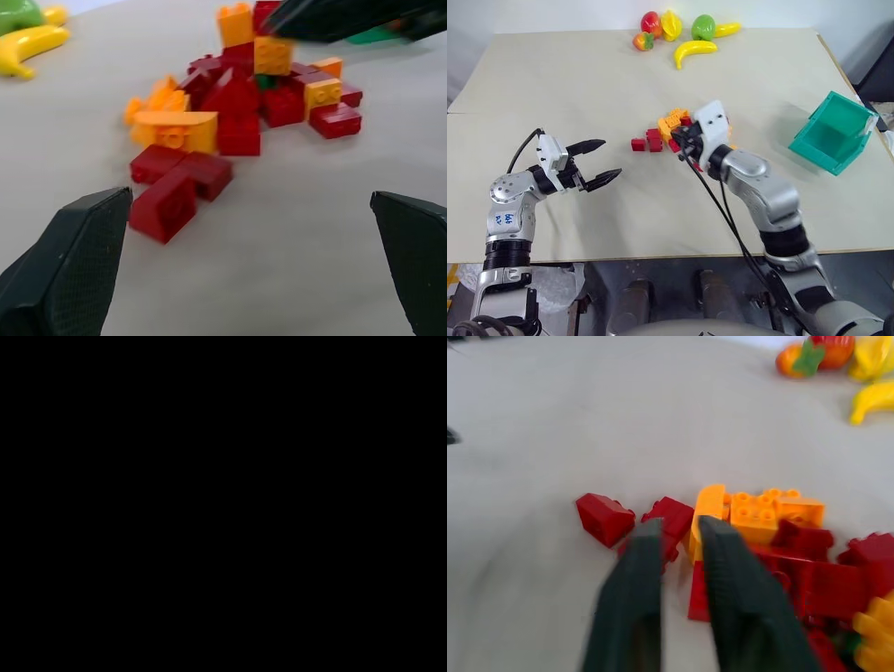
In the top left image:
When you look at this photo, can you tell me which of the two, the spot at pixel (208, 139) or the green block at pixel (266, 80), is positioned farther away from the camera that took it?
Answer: green block at pixel (266, 80)
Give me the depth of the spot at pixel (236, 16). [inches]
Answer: 11.7
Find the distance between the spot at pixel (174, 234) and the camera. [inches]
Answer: 8.0
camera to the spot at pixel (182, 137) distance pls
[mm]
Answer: 241
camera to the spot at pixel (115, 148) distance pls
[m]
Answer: 0.286
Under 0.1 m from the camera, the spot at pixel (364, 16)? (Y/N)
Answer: N
